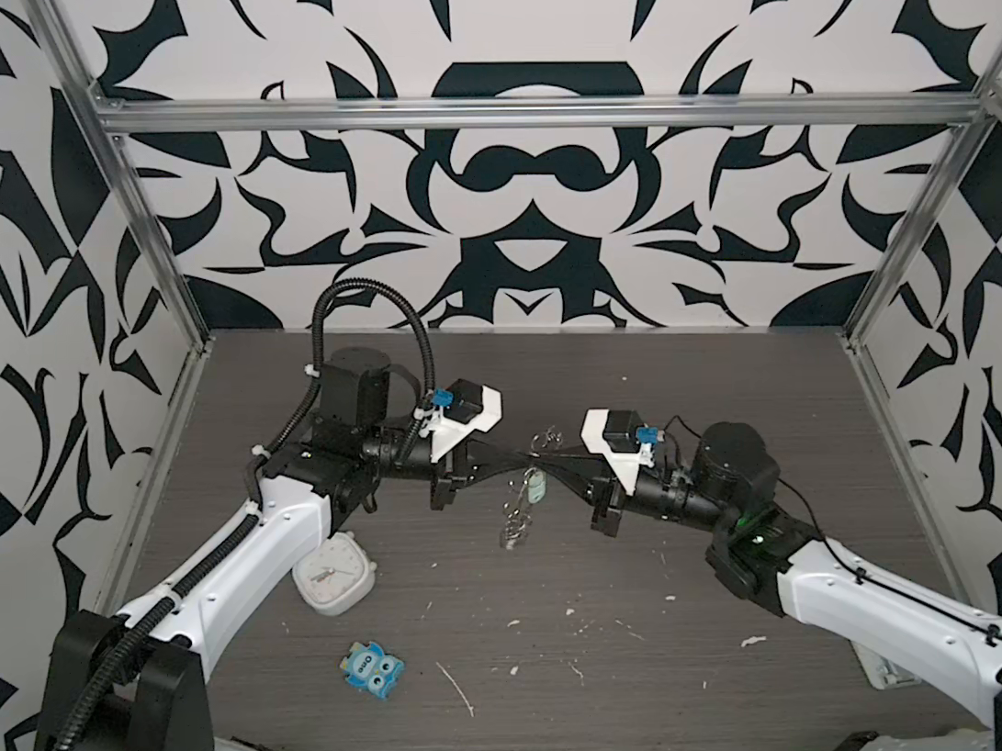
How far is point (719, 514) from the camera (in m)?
0.650
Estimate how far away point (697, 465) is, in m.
0.623
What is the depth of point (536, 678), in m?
0.860
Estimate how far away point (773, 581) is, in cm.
59.2
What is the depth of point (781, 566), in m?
0.591
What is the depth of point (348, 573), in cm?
90.6
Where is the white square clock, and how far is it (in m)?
(339, 580), 0.905 m
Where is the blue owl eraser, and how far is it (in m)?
(369, 666), 0.850 m
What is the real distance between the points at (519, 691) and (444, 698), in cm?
9.1
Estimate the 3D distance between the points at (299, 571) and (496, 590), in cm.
26.1
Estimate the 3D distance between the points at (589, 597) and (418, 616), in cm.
22.7
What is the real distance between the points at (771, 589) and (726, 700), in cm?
32.5
